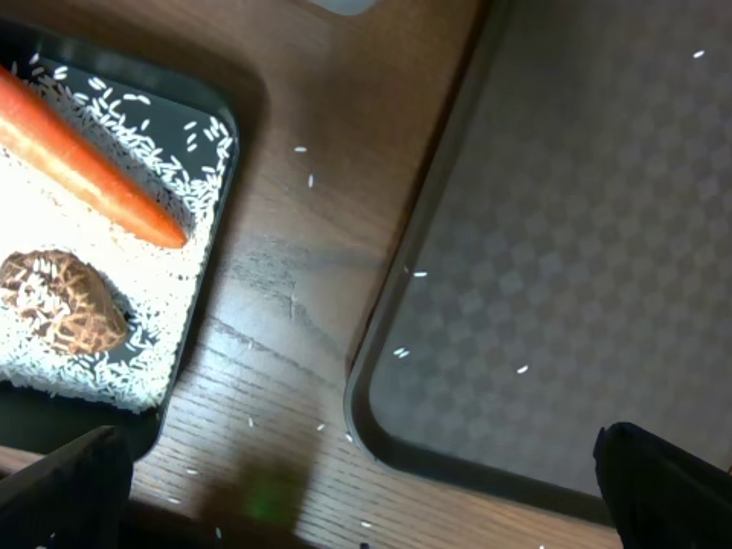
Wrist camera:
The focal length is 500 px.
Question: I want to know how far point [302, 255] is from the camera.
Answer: 26.6 centimetres.

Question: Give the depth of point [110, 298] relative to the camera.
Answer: 25.5 centimetres.

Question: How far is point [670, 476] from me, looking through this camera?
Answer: 7.4 centimetres.

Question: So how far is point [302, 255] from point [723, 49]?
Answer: 25.4 centimetres.

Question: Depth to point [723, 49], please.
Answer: 26.7 centimetres.

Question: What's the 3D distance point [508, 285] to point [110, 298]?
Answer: 21.5 centimetres.

